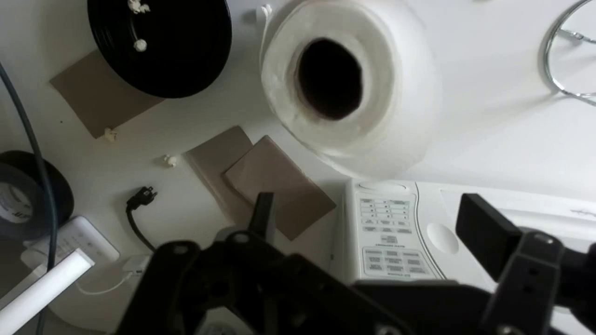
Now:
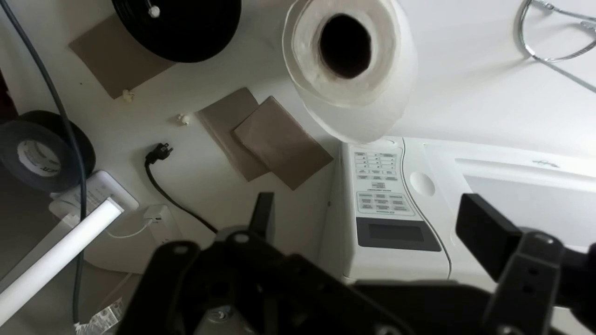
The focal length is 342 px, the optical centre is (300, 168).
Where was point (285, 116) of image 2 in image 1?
[282, 157]
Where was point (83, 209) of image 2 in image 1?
[51, 258]
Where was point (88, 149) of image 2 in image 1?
[66, 192]
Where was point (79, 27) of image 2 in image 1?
[62, 62]
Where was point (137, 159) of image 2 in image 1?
[118, 205]
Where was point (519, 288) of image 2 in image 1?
on the gripper
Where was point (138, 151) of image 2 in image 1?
[120, 195]
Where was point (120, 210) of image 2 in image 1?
[90, 264]
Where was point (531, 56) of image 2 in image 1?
[559, 90]
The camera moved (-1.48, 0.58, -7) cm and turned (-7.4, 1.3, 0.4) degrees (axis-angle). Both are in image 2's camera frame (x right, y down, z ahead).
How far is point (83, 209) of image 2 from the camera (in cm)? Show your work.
In image 1: (51, 258)
Lens distortion: small
With the camera's turn undone = (51, 258) rotated by (7.4, -1.3, -0.4) degrees = (46, 215)
Parallax in x = 46 - 83 = -37 px
Pixels from centre = 46 - 300 = -254 px
Depth = (focal length * move right - pixels from centre * move ahead) / parallax = (342 * (-1.48) - (-254) * (-7)) / (-37) = (-506.16 - 1778) / (-37) = -2284.16 / (-37) = 61.7 cm
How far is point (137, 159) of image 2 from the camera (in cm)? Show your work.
In image 1: (118, 205)
Lens distortion: small
With the camera's turn undone = (118, 205) rotated by (7.4, -1.3, -0.4) degrees = (109, 162)
Parallax in x = 109 - 137 = -28 px
Pixels from centre = 109 - 300 = -191 px
Depth = (focal length * move right - pixels from centre * move ahead) / parallax = (342 * (-1.48) - (-191) * (-7)) / (-28) = (-506.16 - 1337) / (-28) = -1843.16 / (-28) = 65.8 cm
